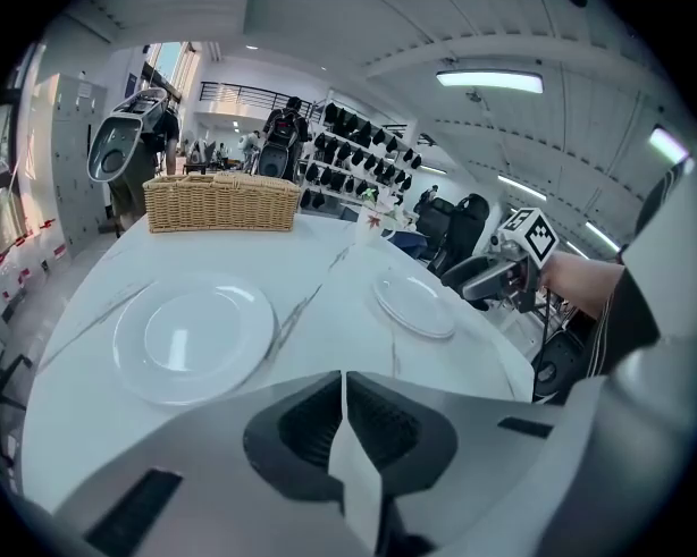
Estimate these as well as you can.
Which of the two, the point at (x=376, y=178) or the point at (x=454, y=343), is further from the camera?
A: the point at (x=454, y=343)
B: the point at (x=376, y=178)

B: the point at (x=376, y=178)

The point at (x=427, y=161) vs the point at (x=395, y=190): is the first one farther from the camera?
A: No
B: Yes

B: Yes

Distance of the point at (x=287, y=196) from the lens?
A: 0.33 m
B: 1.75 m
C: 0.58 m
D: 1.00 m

A: 0.33 m

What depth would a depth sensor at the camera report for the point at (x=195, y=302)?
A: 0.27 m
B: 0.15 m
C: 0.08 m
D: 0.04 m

B: 0.15 m

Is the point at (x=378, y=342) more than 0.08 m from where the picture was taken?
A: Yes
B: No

A: Yes

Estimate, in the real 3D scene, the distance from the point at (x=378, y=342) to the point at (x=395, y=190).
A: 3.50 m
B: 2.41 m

A: 3.50 m

